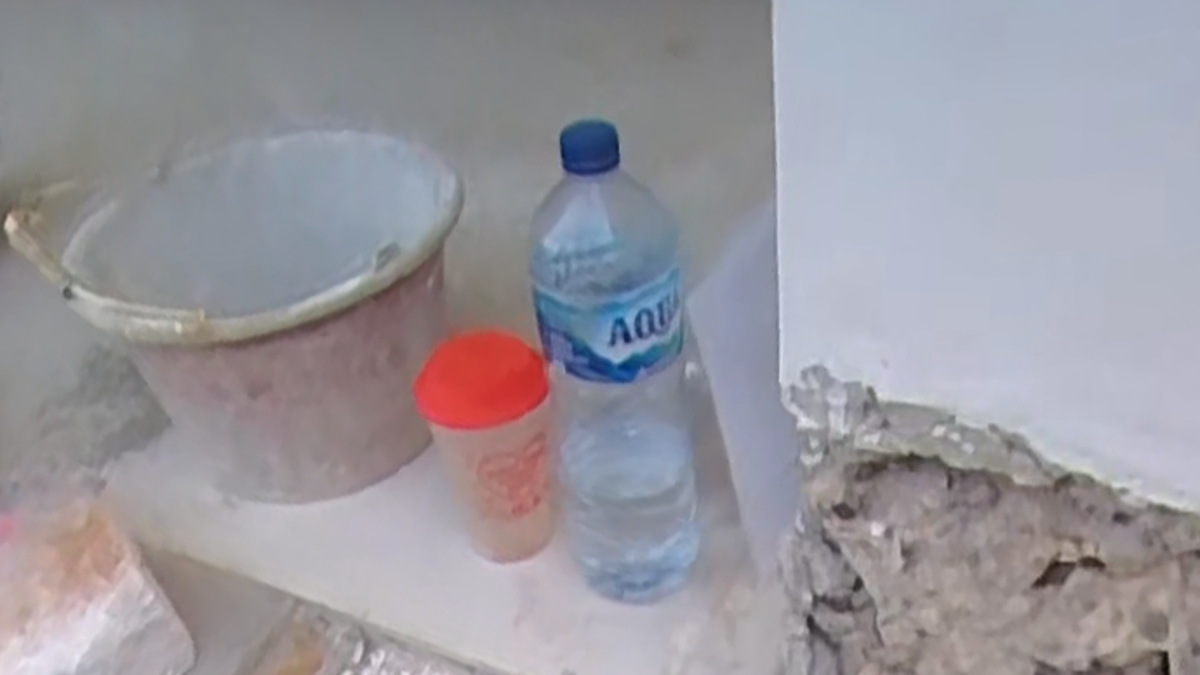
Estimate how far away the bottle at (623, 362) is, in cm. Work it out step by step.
Edge pixels: (592, 120), (635, 601)
Real size ≈ 29.1 cm
Apparent size = sqrt((635 - 592)^2 + (601 - 120)^2) = 483 px
Focal length ≈ 1210 px
Distance = focal length * real size / apparent size = 1210 * 29.1 / 483 = 72.9 cm
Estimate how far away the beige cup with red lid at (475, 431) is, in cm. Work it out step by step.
Edge pixels: (482, 329), (495, 562)
Real size ≈ 15.3 cm
Apparent size = sqrt((495 - 482)^2 + (562 - 329)^2) = 233 px
Distance = focal length * real size / apparent size = 1210 * 15.3 / 233 = 79.5 cm
